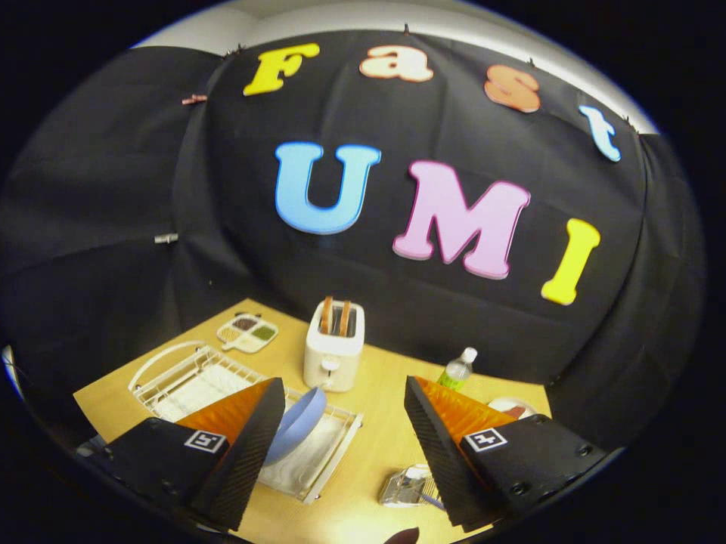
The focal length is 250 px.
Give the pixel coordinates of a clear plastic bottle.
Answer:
[457,370]

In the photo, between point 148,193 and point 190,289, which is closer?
point 148,193

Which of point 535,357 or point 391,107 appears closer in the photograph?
point 391,107

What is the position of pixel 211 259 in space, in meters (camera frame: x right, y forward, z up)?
(-0.595, 0.848, 0.063)

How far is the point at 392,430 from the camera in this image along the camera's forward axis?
1.404 feet

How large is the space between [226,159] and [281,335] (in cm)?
75.3

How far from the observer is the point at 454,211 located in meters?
0.643

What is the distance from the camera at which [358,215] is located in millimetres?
705

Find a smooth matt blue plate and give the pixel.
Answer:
[296,423]

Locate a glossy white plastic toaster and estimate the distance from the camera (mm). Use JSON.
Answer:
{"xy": [332, 355], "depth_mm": 466}

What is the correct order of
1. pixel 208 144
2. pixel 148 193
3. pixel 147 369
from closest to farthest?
pixel 147 369, pixel 148 193, pixel 208 144

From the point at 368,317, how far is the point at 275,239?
1.406 ft

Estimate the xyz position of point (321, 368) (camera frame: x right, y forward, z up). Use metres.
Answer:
(-0.085, 0.478, -0.231)

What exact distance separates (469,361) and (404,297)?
1.091 ft

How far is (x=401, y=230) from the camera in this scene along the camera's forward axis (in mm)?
691

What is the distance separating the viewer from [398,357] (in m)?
0.699

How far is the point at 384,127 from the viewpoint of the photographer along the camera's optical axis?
0.613m

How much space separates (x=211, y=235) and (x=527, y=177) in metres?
1.124

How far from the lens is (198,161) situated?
0.733 metres

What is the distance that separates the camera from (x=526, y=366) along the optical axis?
723 mm

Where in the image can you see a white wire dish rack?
(192, 374)
